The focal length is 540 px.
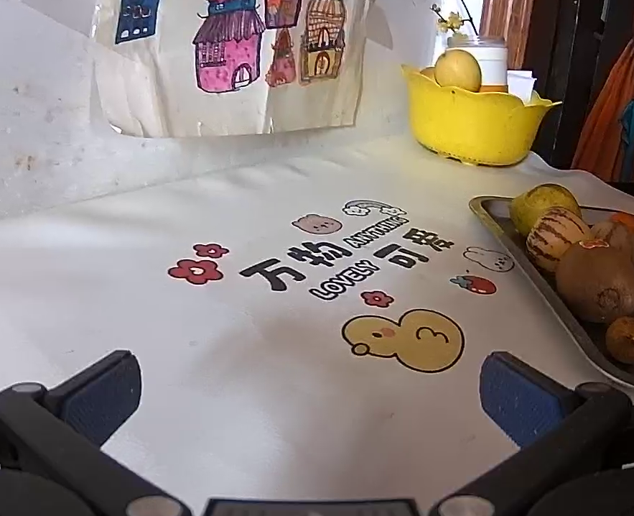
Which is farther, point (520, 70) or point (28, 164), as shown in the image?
point (520, 70)

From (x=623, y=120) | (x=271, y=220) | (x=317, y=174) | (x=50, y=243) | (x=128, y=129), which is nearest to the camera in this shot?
(x=50, y=243)

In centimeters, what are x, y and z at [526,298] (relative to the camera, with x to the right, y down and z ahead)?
(13.8, 2.8, 33.3)

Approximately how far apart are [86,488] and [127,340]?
0.594 feet

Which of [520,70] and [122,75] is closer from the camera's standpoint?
[122,75]

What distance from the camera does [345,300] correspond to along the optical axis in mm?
301

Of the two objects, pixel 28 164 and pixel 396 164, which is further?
pixel 396 164

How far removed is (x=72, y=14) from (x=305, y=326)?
25.8 cm

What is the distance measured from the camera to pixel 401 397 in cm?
22.7

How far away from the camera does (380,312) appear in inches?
11.60

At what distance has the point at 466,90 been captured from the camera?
57.4 cm

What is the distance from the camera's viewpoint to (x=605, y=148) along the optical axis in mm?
1062

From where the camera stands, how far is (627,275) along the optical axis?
0.933 ft

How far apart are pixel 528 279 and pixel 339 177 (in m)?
0.23

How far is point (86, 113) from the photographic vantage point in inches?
13.72

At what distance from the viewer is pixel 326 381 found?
230mm

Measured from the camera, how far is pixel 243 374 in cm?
22.6

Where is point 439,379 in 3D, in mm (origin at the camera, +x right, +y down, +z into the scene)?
(58, 57, 242)

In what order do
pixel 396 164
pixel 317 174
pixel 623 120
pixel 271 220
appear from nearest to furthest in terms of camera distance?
pixel 271 220
pixel 317 174
pixel 396 164
pixel 623 120

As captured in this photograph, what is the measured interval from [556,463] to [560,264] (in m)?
0.28

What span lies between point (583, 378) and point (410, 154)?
0.45m

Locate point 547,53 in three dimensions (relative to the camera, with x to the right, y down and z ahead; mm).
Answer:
(415, -360, 838)

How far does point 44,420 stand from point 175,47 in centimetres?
37.0
